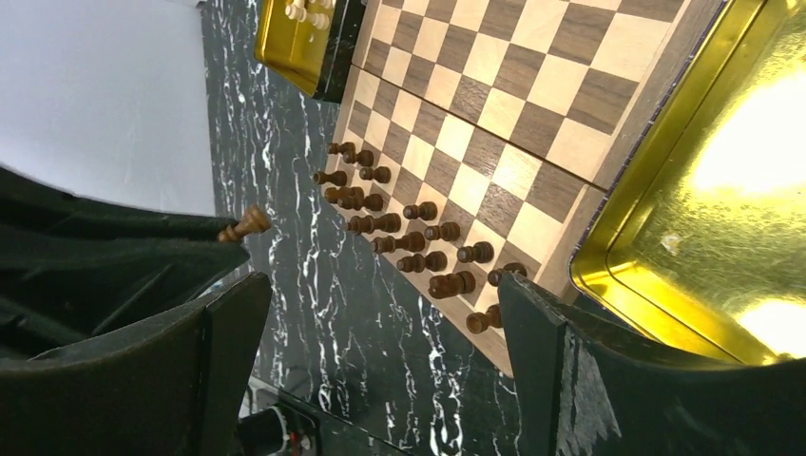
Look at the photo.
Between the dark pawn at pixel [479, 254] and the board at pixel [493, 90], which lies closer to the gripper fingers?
dark pawn
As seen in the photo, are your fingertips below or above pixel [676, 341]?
above
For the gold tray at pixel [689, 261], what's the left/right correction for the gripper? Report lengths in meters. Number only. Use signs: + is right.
0.162
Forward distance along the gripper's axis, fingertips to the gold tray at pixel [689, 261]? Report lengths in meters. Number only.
0.045
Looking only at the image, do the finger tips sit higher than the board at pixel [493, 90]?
no
